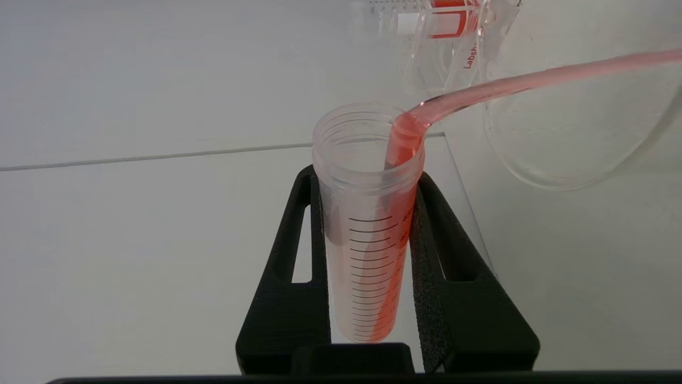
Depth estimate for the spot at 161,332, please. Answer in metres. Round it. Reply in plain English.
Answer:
The spot at 161,332 lies at roughly 0.30 metres from the camera.
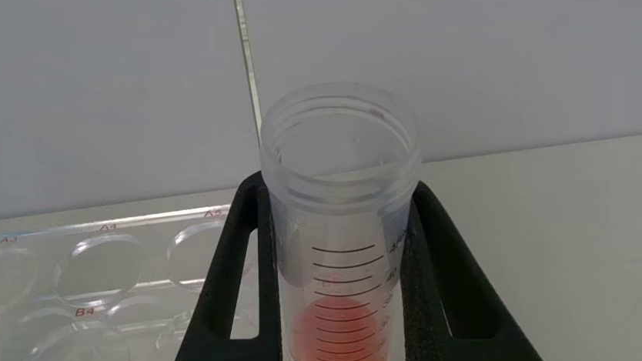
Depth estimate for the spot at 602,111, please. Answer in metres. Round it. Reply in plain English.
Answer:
The spot at 602,111 lies at roughly 0.30 metres from the camera.
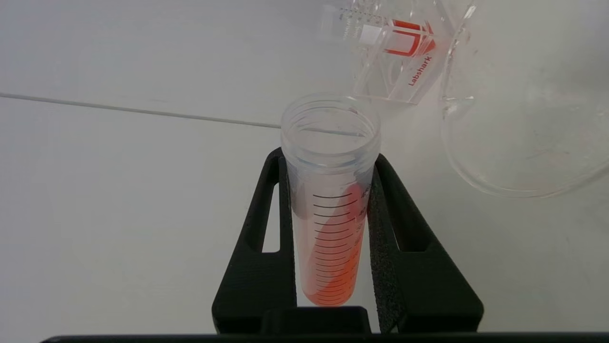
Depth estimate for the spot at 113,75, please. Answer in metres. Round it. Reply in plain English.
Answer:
The spot at 113,75 lies at roughly 0.37 metres from the camera.
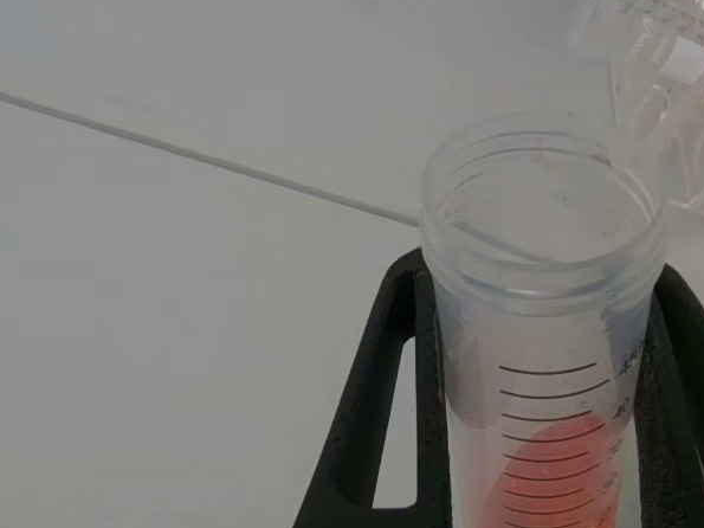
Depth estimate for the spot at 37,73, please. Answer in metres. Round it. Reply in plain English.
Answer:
The spot at 37,73 lies at roughly 0.39 metres from the camera.
